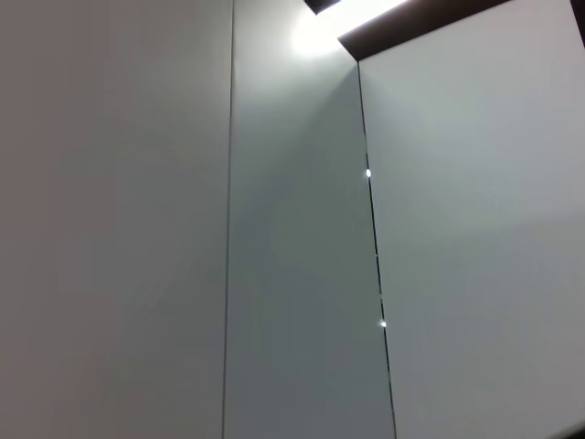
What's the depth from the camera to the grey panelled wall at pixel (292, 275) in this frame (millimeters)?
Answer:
768 millimeters
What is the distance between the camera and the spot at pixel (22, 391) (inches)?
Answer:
16.0 inches
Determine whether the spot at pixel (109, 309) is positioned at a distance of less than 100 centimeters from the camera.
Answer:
Yes
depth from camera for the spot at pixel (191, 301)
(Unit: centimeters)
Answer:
58.1 centimeters
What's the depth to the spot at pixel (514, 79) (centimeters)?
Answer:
99.7 centimeters
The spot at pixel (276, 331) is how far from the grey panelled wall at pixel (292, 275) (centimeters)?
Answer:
9.7 centimeters
